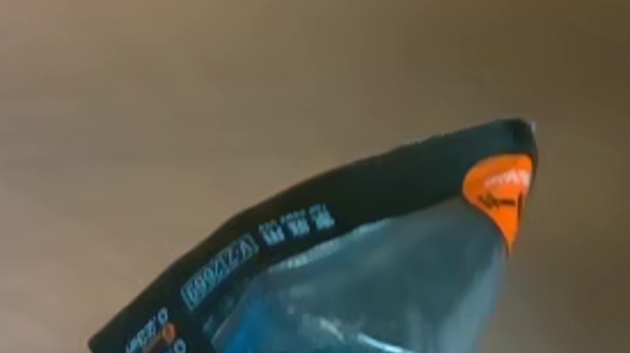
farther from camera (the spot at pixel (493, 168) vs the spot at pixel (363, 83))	the spot at pixel (363, 83)
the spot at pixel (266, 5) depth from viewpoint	38.8 cm
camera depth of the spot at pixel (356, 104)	38.1 cm
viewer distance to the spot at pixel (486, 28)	41.8 cm
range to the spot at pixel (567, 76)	42.0 cm
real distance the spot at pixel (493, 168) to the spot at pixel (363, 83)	28.8 cm
